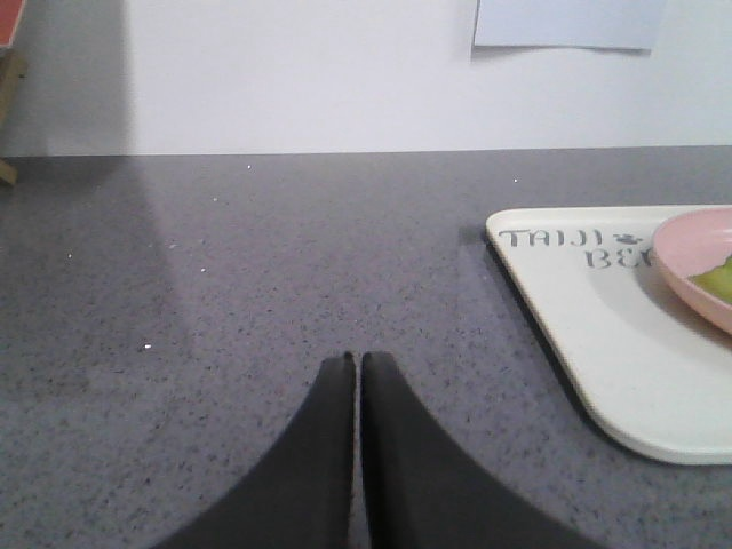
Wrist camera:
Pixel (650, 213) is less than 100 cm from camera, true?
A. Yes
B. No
A
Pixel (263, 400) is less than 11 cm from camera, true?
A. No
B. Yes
A
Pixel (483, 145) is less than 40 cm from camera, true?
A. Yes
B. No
B
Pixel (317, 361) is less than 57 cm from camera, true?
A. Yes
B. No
A
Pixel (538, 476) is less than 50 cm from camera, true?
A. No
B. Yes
B
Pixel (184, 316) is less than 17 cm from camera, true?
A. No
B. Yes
A
